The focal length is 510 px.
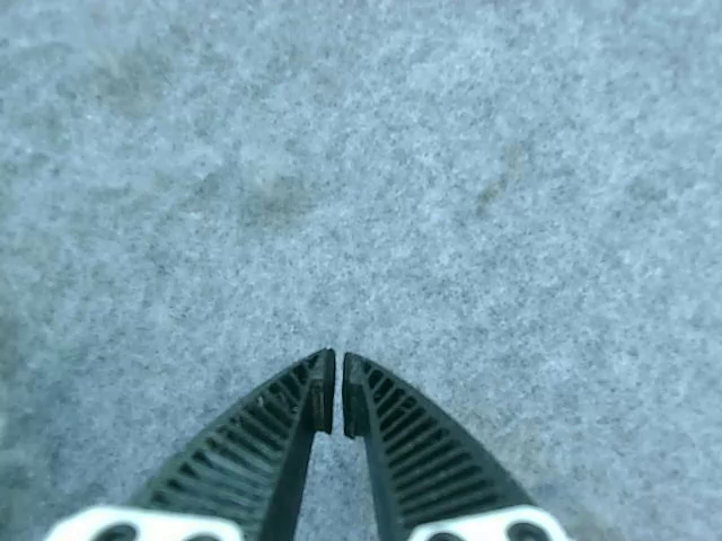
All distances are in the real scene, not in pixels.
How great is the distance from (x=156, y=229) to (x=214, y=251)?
18mm

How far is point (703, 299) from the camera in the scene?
135mm

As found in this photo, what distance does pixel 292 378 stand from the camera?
0.369ft

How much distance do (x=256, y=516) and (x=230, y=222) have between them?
8.6 cm

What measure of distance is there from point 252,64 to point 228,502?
4.71 inches

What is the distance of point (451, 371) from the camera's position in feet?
0.444

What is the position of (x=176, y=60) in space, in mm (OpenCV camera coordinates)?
(-58, -62, 150)

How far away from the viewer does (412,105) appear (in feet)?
0.480

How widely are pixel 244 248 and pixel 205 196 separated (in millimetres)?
19

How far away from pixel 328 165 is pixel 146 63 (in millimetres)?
63

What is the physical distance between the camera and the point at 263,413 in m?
0.100

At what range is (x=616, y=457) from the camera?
0.429 feet

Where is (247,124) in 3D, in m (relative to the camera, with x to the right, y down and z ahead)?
(-0.037, -0.042, 0.147)

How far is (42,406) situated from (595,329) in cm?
15.1

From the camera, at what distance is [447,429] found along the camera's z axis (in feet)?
0.319

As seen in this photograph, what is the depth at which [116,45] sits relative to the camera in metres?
0.152

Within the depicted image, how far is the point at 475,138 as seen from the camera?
144 mm

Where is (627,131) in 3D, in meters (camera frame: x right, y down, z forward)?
(0.071, -0.039, 0.142)
